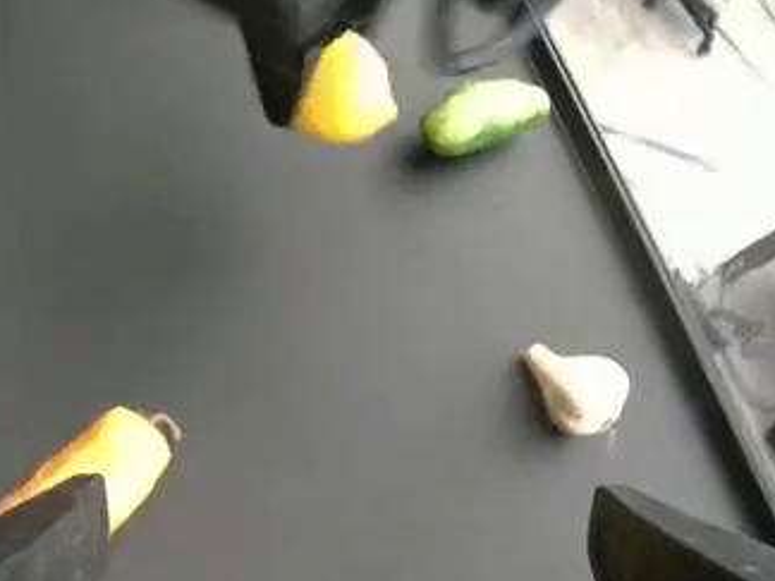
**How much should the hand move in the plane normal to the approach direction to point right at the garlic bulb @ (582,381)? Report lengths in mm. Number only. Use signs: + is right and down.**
(163, 107)

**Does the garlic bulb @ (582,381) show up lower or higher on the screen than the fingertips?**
higher

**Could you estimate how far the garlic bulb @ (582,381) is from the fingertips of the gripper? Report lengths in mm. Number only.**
386

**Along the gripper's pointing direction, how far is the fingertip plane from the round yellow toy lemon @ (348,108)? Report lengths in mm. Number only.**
303

